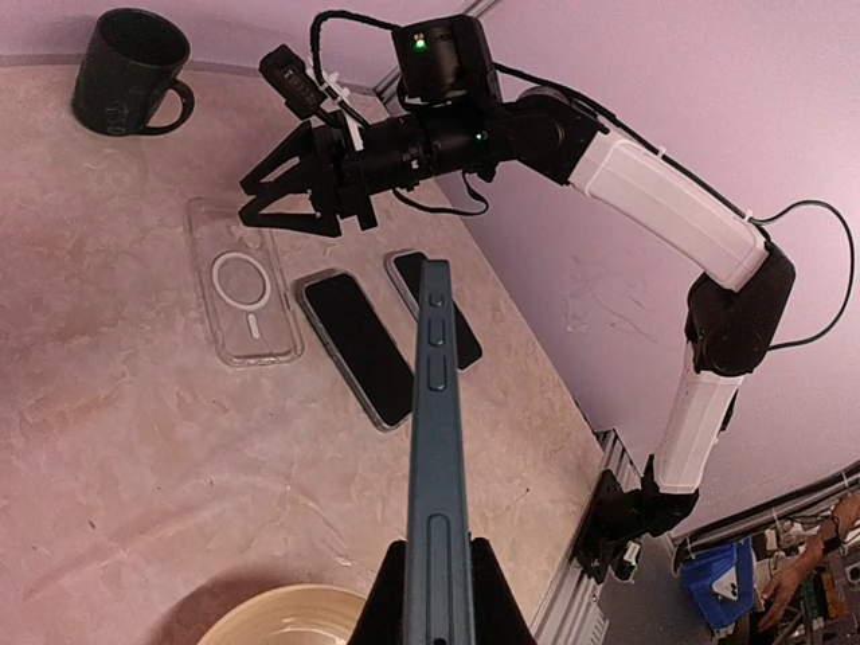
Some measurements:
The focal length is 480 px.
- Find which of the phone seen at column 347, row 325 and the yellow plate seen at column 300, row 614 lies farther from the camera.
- the phone
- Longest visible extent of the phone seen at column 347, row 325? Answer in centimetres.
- about 15.8 cm
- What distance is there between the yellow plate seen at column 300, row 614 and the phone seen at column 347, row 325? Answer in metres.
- about 0.249 m
